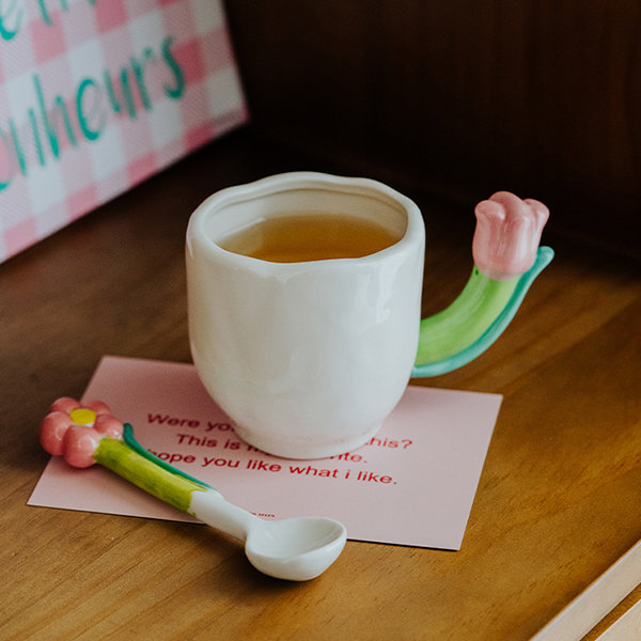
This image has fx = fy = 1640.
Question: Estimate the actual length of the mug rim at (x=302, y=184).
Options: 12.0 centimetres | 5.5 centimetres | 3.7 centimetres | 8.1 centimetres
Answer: 8.1 centimetres

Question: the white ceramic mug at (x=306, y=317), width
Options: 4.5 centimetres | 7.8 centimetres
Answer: 7.8 centimetres

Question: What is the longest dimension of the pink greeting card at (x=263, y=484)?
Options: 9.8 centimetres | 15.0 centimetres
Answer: 15.0 centimetres

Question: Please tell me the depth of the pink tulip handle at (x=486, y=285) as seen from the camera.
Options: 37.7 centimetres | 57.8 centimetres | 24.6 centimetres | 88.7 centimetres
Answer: 57.8 centimetres

